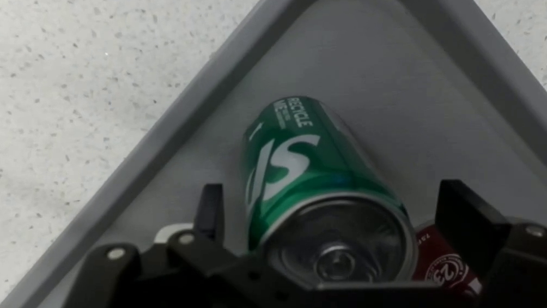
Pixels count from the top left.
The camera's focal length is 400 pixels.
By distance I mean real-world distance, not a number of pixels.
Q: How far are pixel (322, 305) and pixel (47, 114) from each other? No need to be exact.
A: Around 194 mm, point to point.
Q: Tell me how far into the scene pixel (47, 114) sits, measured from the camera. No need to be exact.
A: Depth: 212 mm.
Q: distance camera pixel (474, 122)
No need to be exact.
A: It's about 231 mm away.
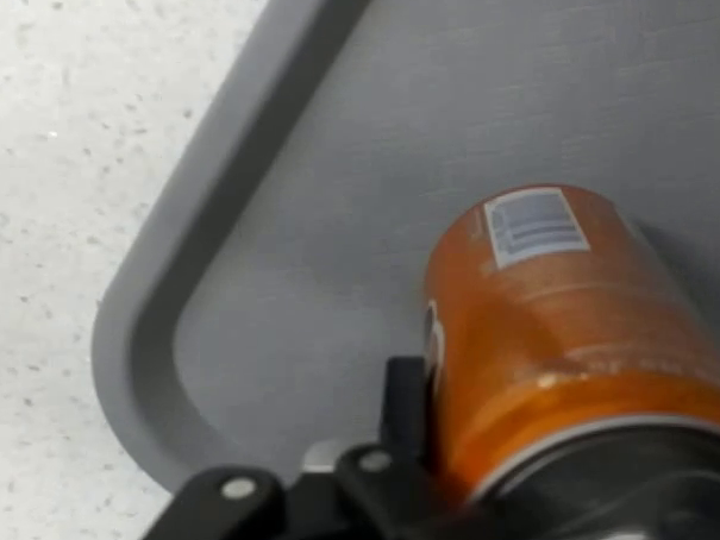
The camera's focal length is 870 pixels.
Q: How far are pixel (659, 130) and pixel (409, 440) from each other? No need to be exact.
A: Around 132 mm, point to point.
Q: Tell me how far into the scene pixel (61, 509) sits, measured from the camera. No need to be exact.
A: Depth: 310 mm.
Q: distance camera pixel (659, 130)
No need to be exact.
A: It's about 228 mm away.
